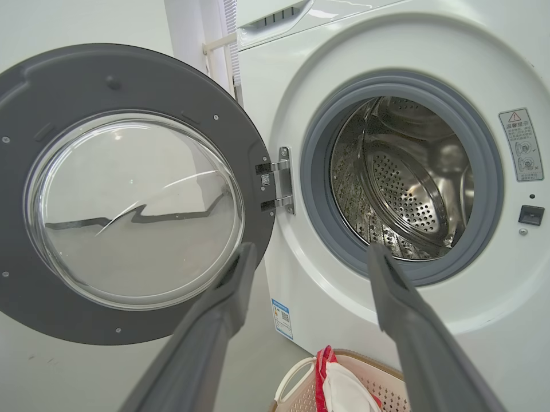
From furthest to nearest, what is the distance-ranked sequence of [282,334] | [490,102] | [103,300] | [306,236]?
[282,334] → [306,236] → [103,300] → [490,102]

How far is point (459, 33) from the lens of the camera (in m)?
0.28

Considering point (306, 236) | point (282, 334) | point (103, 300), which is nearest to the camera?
point (103, 300)

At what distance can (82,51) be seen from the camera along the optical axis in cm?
35.3

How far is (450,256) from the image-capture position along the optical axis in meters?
0.37

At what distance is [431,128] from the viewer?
62.0 centimetres

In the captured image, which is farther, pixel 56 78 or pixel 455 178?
pixel 455 178

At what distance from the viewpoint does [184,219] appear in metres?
0.44

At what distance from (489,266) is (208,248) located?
1.350 ft

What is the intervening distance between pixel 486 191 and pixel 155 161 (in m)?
0.44

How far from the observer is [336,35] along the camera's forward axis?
0.38 metres

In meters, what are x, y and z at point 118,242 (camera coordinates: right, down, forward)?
(-0.215, 0.050, 0.404)

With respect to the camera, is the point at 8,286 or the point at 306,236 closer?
the point at 8,286

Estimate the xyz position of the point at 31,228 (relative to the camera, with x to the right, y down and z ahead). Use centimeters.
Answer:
(-30.7, 2.9, 37.2)

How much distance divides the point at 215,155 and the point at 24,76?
0.24 m

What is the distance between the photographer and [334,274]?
21.76 inches

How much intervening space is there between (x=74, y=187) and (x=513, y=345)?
0.60 m

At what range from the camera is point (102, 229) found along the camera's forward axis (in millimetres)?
395

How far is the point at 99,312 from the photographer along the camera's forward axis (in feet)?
1.44

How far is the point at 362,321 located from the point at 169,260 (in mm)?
354

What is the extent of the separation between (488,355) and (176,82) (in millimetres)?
580

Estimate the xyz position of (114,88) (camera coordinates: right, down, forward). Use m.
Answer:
(-0.210, -0.154, 0.380)

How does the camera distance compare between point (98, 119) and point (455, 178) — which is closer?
point (98, 119)
